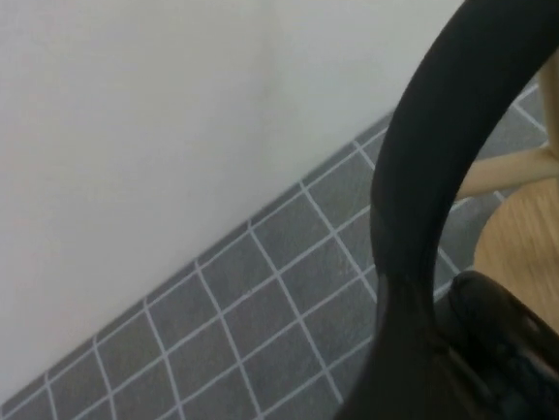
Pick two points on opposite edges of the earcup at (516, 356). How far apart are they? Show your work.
Actual span ≈ 3.0 cm
Opposite edges: (483, 381), (551, 330)
Apparent span = √((551 - 483)² + (381 - 330)²) = 85 px
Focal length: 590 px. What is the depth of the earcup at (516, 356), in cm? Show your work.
Distance = focal length · actual span / apparent span = 590 · 3.0 / 85 = 20.8 cm
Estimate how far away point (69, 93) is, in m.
0.328
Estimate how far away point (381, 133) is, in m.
0.423
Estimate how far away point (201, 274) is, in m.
0.433
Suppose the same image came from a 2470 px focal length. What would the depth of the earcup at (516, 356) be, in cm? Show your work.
Distance = focal length · actual span / apparent span = 2470 · 3.0 / 85 = 87.2 cm
